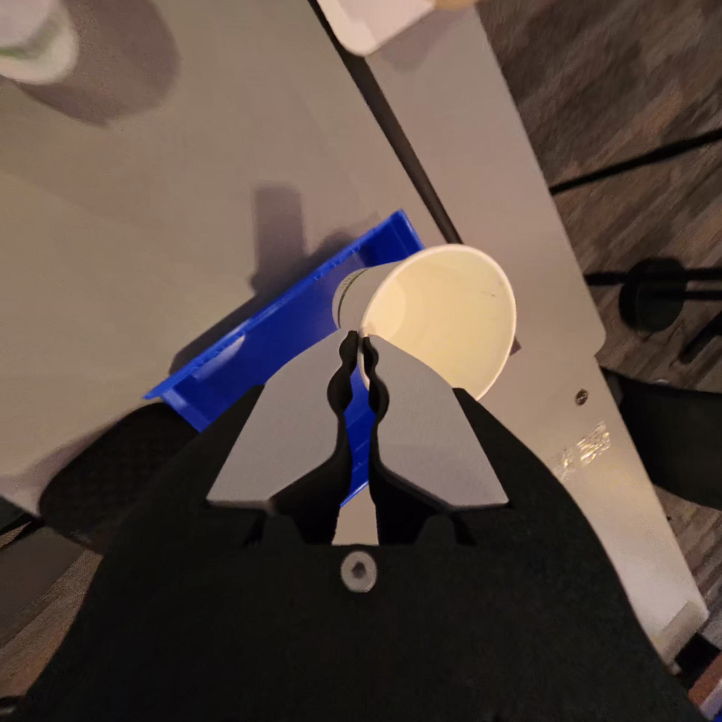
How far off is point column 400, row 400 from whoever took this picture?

Roughly 8.9 cm.

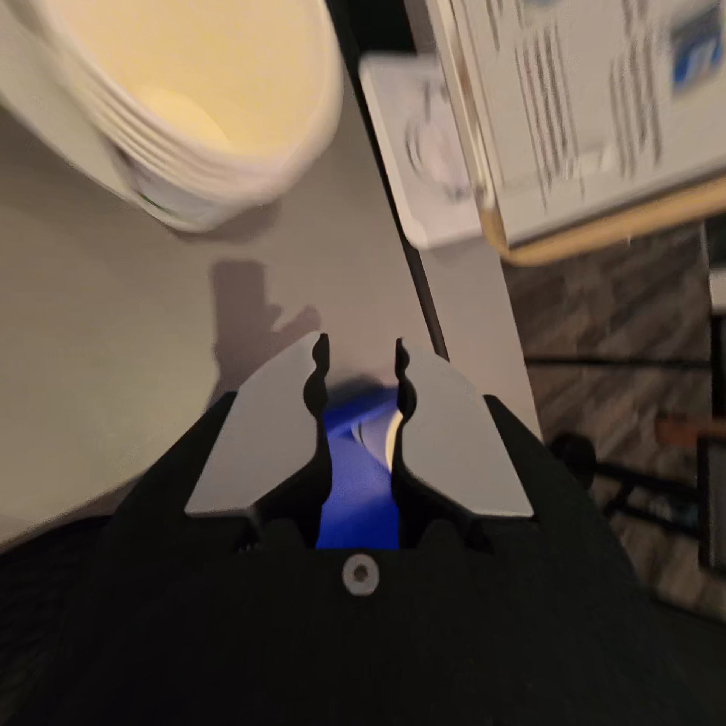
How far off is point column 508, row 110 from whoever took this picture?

Roughly 25.8 cm.

